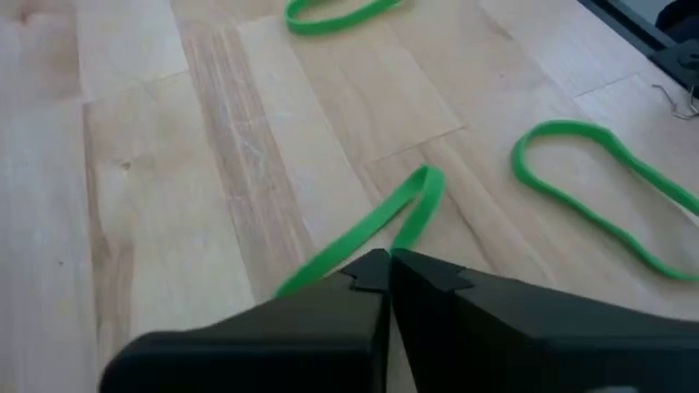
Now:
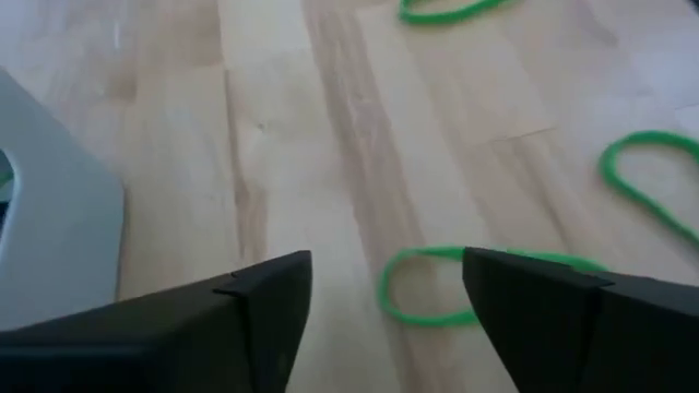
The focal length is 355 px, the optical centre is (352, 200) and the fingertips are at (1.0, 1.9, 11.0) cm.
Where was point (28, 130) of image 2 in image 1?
out of view
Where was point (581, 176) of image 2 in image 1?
[494, 177]
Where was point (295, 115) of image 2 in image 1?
[168, 147]
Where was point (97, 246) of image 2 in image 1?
out of view
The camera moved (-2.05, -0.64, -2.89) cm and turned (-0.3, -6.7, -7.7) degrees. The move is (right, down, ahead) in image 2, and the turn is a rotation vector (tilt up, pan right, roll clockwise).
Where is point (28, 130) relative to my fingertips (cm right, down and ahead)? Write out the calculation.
Same point in image 1: out of view, so can't triangulate
Depth by eye ≈ 10.7 cm
Right of the camera = (x − centre x) × depth / focal length = (28 − 352) × 10.7 / 355 = -9.8 cm
Down from the camera = (y − centre y) × depth / focal length = (130 − 200) × 10.7 / 355 = -2.1 cm
From the fingertips = (right, down, depth) − fingertips = (-9.8, -2.1, 10.7) − (1.0, 1.9, 11.0) = (-10.8, -4.0, -0.3) cm
Between the fingers? no
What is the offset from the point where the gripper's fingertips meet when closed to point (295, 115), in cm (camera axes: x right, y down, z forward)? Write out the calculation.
Same point in image 1: (168, 147)
Lens distortion: small
Corrected for the turn = (168, 147) rotated by (0.3, 6.7, 7.7) degrees = (226, 127)
Disparity in x = 226 − 295 = -69 px
Pixels from centre = 226 − 352 = -126 px
Depth = (focal length × move right − pixels from centre × move ahead) / disparity = (355 × (-2.05) − (-126) × (-2.89)) / (-69) = (-727.75 − 364.14) / (-69) = -1091.89 / (-69) = 15.8 cm
Right of the camera = (x − centre x) × depth / focal length = (295 − 352) × 15.8 / 355 = -2.5 cm
Down from the camera = (y − centre y) × depth / focal length = (115 − 200) × 15.8 / 355 = -3.8 cm
From the fingertips = (right, down, depth) − fingertips = (-2.5, -3.8, 15.8) − (1.0, 1.9, 11.0) = (-3.5, -5.7, 4.8) cm
Between the fingers? no
